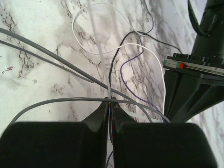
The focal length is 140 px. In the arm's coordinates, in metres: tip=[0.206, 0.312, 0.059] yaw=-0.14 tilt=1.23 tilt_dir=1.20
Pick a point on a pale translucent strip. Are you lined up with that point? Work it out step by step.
Pale translucent strip: pixel (100, 52)
Where the gripper would land, going straight down: (89, 106)
Gap right in the image ≈ 0.013 m
Gap up in the image ≈ 0.084 m
Image right, in the arm's axes = (cos(yaw), sin(yaw)) = (cos(-0.14), sin(-0.14)) = (0.990, -0.140)
Image up, in the arm's axes = (-sin(yaw), cos(yaw)) = (0.140, 0.990)
Move = gap right × image right + gap up × image up = 0.013 × (0.990, -0.140) + 0.084 × (0.140, 0.990) = (0.025, 0.081) m
New position = tip + move = (0.206, 0.312) + (0.025, 0.081) = (0.231, 0.393) m
Distance to move = √(0.025² + 0.081²) = 0.085 m
Lined up (within 0.02 m)? 0.085 ≥ 0.02, so no
